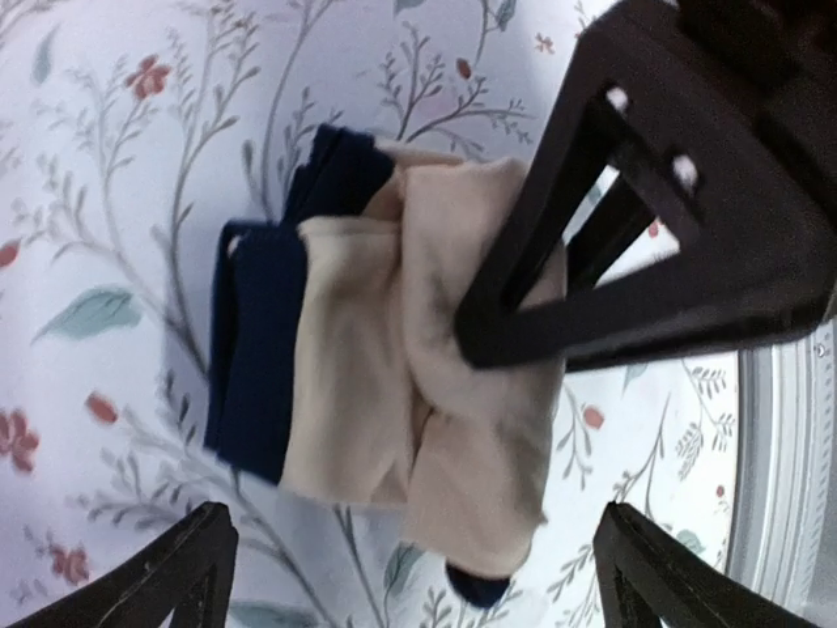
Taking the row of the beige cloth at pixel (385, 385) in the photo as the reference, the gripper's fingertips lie below it.
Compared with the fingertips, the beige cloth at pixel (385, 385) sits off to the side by 0.7 cm left.
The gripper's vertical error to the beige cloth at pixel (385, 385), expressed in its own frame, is 2.6 cm up.
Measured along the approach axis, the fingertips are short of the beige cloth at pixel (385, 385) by 2.4 cm.
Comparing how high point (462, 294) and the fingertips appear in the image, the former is higher.
